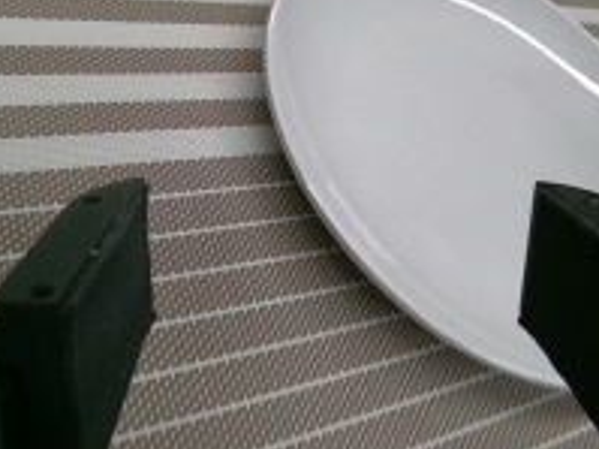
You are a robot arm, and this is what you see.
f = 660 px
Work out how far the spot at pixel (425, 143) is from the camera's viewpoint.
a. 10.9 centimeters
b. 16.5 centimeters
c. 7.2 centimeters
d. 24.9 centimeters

d

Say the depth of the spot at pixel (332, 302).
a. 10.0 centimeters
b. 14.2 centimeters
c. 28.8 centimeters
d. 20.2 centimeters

d

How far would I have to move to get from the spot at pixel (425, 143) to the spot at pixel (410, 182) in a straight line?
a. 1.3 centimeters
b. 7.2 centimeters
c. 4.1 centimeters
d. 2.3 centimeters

d

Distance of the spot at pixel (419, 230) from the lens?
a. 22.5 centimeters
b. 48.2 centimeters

a

